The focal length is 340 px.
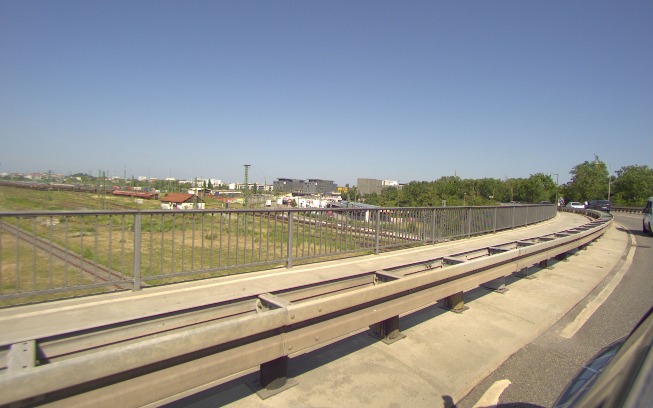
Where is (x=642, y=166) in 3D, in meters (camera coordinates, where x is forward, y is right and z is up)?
(68.05, 64.69, 6.55)

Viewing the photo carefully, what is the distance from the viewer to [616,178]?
69848mm

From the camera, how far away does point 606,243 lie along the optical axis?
35.4 ft

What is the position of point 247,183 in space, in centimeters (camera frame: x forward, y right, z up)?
(7070, -1567, 341)

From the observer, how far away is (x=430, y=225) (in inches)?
348

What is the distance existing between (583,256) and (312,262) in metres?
38.2

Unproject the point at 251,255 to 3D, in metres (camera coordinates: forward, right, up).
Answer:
(47.95, -10.09, -7.57)

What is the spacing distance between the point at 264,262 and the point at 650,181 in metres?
68.2

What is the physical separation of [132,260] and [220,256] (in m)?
10.6

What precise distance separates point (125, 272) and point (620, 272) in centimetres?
4115

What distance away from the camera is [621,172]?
233 feet

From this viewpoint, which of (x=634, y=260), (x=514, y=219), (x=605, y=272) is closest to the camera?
(x=605, y=272)

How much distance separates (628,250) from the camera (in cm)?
1005

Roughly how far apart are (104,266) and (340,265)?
28686 mm

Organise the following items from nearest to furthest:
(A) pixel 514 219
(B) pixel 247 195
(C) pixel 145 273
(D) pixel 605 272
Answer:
(D) pixel 605 272 → (A) pixel 514 219 → (C) pixel 145 273 → (B) pixel 247 195

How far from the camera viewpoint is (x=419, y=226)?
8438 mm

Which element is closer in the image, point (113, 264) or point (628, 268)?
point (628, 268)

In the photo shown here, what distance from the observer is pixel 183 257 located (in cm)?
4499

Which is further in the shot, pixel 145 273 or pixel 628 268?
pixel 145 273

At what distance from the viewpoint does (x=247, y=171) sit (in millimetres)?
70620

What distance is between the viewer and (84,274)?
3521 centimetres

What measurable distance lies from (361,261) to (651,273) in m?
40.9
